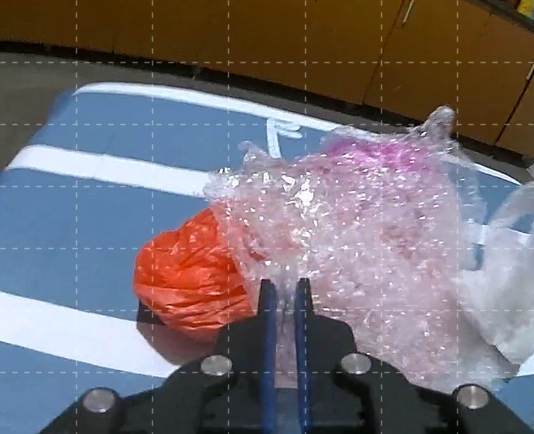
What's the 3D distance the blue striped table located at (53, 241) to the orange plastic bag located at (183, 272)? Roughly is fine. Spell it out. ten centimetres
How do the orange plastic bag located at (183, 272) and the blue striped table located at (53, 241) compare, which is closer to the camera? the orange plastic bag
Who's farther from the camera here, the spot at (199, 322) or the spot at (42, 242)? the spot at (42, 242)
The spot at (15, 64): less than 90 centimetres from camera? no
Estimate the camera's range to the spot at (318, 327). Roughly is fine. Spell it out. ten centimetres
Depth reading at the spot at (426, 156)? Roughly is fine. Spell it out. seventeen centimetres
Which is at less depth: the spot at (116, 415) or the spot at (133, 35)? the spot at (116, 415)
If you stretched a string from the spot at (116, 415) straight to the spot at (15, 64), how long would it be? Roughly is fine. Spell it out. one hundred eighty-one centimetres
